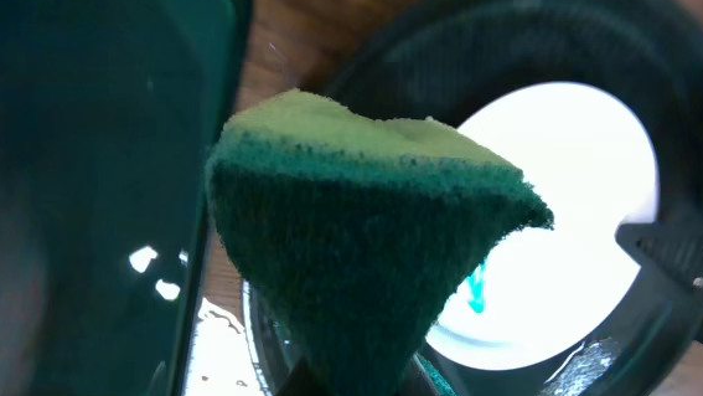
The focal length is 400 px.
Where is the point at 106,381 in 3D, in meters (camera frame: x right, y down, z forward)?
(-0.137, 0.103, 0.223)

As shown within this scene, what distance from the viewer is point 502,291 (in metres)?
0.274

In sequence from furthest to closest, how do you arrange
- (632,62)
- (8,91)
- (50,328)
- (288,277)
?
(632,62) > (50,328) > (8,91) > (288,277)

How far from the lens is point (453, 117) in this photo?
0.762 feet

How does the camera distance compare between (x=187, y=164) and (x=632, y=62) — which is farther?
(x=632, y=62)

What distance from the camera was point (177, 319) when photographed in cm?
22.4

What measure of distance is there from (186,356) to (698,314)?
0.283 meters

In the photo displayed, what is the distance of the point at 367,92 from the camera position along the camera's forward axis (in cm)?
21.6

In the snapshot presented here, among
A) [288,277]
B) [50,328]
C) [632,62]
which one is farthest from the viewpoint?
[632,62]

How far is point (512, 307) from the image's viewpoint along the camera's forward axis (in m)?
0.280

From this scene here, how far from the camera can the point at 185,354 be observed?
0.756 feet

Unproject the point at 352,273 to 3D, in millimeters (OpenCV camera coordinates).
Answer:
(0, 12, 62)

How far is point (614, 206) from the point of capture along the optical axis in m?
0.279

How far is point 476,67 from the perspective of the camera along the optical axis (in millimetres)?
227

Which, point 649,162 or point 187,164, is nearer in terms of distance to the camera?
point 187,164

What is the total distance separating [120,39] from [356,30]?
0.366ft

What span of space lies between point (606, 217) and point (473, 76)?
0.487 ft

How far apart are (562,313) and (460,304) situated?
0.290 ft

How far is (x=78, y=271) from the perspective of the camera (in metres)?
0.205

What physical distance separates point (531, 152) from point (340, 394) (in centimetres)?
22.5

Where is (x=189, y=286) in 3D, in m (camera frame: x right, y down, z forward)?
(-0.089, 0.048, 0.220)

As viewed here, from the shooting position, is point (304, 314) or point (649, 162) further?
point (649, 162)

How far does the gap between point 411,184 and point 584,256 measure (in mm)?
279
